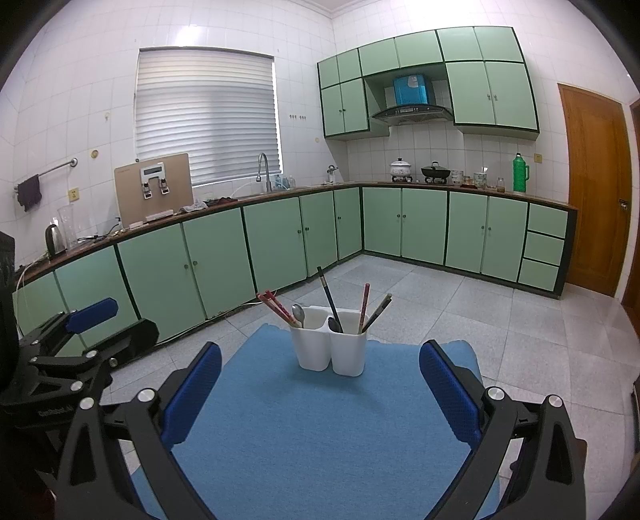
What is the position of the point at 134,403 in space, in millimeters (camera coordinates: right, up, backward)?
(-64, -46, -58)

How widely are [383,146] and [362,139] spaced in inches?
12.94

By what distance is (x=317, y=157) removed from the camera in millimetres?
2695

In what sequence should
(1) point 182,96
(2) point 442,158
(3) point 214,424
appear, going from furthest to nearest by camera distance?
(2) point 442,158 > (1) point 182,96 > (3) point 214,424

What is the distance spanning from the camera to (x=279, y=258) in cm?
189.0

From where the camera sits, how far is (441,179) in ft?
6.825

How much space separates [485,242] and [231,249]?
2024mm

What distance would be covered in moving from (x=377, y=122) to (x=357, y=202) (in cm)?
97.8

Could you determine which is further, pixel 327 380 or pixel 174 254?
pixel 174 254

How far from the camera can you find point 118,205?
114.2 centimetres

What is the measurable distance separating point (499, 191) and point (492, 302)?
36.14 inches

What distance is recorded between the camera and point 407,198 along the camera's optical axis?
215.4 cm

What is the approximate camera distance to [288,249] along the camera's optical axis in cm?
193.0

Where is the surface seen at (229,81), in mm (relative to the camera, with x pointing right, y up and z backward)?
(-843, 1803, -1691)

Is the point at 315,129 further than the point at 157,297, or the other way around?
the point at 315,129

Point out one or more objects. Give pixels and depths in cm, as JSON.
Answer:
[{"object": "white two-cup holder", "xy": [329, 346], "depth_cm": 46.6}]

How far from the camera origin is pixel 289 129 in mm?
2332

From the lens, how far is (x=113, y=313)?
0.166 metres
